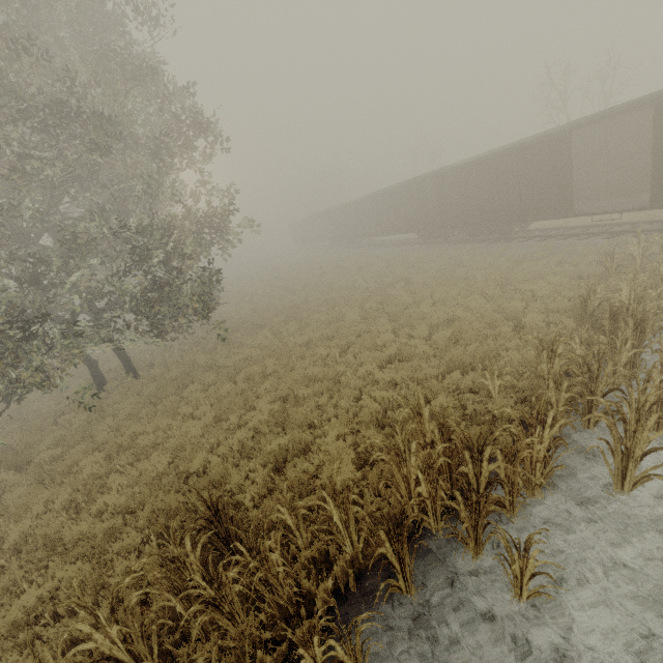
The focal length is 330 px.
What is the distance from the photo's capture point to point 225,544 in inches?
200

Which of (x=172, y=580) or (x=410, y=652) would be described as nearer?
(x=410, y=652)

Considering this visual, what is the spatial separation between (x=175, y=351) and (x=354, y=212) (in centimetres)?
2318

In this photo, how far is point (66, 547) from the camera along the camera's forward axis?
20.8 feet

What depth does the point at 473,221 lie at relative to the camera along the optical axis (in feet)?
65.8

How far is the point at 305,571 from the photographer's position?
4586 millimetres

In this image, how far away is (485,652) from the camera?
377 cm

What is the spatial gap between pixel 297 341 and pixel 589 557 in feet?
35.2

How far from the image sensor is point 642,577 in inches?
160

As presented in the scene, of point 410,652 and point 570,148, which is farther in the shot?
point 570,148

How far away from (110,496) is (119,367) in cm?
1119

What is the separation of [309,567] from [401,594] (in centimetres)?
132

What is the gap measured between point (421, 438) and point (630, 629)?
299cm

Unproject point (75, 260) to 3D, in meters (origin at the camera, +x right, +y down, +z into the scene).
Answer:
(-8.74, -2.42, 11.30)

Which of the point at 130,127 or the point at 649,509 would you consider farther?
the point at 130,127

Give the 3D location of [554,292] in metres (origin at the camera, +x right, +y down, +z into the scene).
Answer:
(7.79, -1.35, 11.56)

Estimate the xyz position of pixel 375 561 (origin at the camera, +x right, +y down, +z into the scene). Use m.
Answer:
(0.65, 3.41, 4.91)

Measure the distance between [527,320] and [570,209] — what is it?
8978 mm

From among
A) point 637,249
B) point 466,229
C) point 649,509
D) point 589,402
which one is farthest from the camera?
point 466,229

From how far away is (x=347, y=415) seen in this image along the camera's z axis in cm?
783

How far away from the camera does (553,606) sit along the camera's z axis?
4000 mm

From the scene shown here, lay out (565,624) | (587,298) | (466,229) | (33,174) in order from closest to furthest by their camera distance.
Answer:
(565,624)
(587,298)
(33,174)
(466,229)
